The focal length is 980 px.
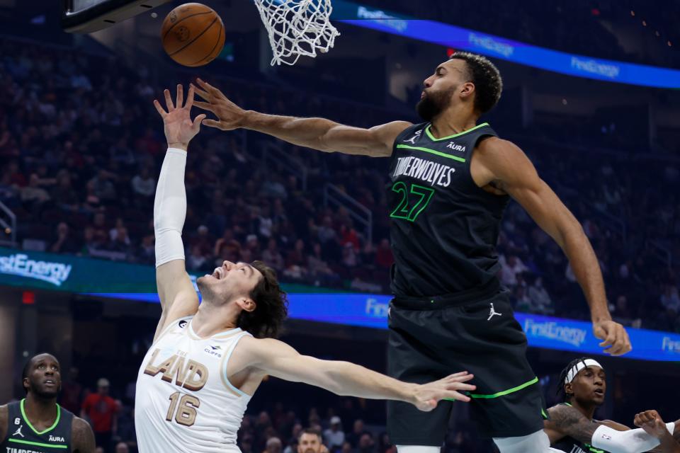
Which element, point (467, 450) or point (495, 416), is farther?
point (467, 450)

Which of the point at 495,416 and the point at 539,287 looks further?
the point at 539,287

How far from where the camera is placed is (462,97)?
12.5 feet

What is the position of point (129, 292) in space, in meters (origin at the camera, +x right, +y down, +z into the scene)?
(-2.90, 0.91, 13.49)

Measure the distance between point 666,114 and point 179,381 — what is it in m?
24.2

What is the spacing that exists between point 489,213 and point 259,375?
1.05m

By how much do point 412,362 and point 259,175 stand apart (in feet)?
45.8

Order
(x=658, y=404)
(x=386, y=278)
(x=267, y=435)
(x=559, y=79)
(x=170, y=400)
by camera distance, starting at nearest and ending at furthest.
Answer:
(x=170, y=400) → (x=267, y=435) → (x=386, y=278) → (x=658, y=404) → (x=559, y=79)

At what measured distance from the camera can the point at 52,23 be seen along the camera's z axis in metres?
18.6

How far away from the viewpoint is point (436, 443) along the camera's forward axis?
3.56 meters

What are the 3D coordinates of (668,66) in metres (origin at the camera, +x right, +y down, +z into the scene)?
(8.42, -4.10, 25.14)

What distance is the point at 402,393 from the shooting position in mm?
3209

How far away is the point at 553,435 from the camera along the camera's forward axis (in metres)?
5.73

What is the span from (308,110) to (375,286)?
6214 millimetres

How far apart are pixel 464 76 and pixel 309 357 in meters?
1.27

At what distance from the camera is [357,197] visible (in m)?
18.8

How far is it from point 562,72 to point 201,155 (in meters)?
11.1

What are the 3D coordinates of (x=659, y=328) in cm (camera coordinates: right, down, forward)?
(590, 187, 1806)

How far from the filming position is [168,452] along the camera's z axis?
3.54 metres

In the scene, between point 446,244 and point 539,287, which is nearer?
point 446,244

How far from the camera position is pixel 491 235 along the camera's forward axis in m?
3.70

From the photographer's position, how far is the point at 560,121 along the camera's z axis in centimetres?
2550

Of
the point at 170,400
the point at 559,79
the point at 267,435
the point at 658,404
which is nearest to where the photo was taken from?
the point at 170,400
